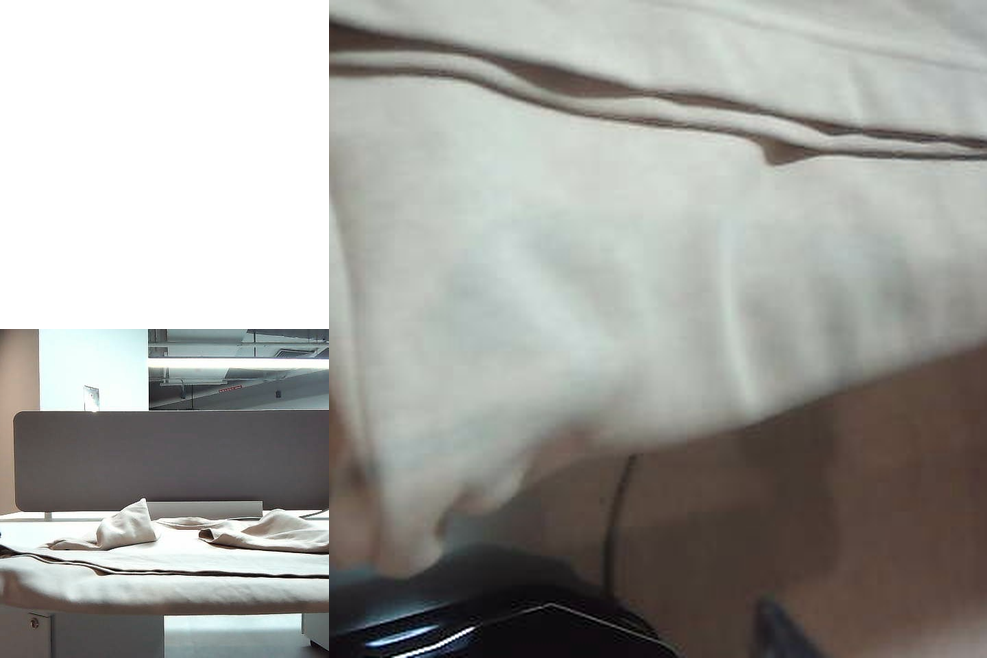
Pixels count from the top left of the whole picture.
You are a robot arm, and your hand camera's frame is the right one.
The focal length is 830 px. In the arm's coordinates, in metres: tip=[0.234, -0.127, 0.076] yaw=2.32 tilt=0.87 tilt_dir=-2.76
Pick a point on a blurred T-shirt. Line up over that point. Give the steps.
Blurred T-shirt: pixel (651, 275)
Spot straight below the gripper: (372, 595)
Error right in the picture ≈ 0.045 m
Error up in the picture ≈ 0.059 m
Picture right, in the arm's axes = (cos(yaw), sin(yaw)) = (cos(2.32), sin(2.32)) = (-0.681, 0.732)
Picture up, in the arm's axes = (-sin(yaw), cos(yaw)) = (-0.732, -0.681)
Move = error right · picture right + error up · picture up = 0.045 · (-0.681, 0.732) + 0.059 · (-0.732, -0.681) = (-0.074, -0.007) m
Goal = tip + move = (0.234, -0.127) + (-0.074, -0.007) = (0.160, -0.134) m
Length of the move = √((-0.074)² + (-0.007)²) = 0.074 m
Lined up before moving (within 0.02 m)? 0.074 ≥ 0.02, so no
